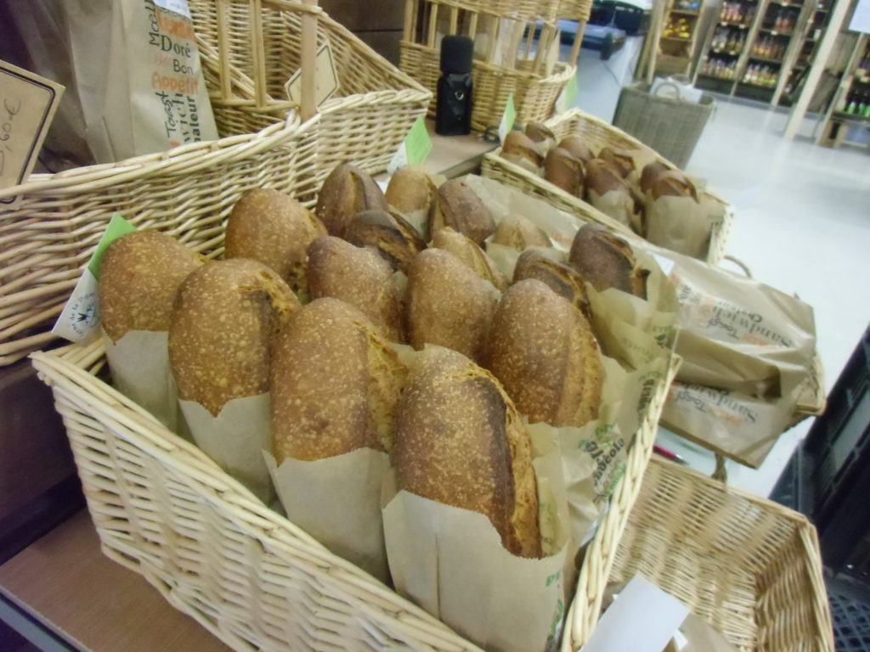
[INFO] depth order the wicker basket at <576, 205> vs the paper wrapper around bread at <236, 439> - farther: The wicker basket
[INFO] depth to the green price tag at <108, 239>: 66 centimeters
[INFO] depth reading for the crusty bread loaf at <468, 447>: 57 centimeters
[INFO] distance camera to the spot at <149, 270>: 66 centimeters
